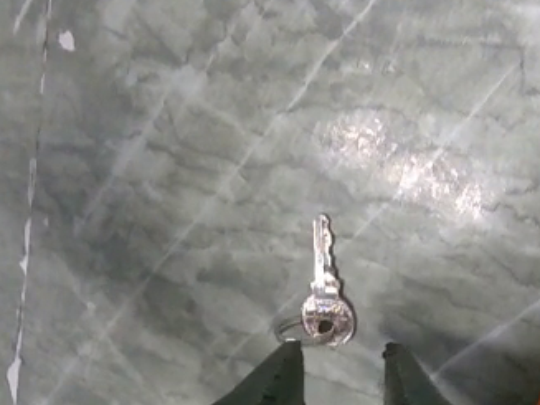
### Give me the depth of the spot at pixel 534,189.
About 0.131 metres.

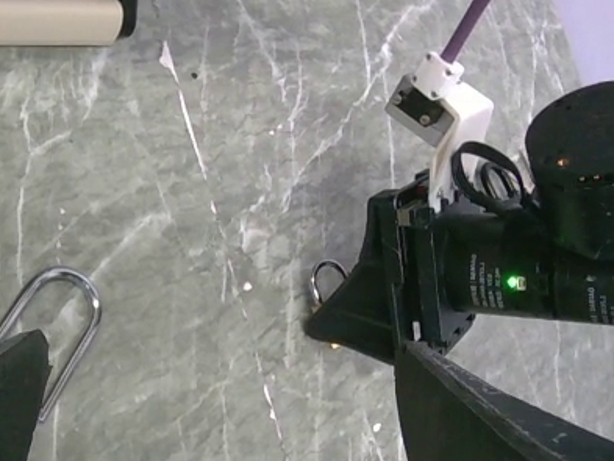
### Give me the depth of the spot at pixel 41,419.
About 0.293 metres.

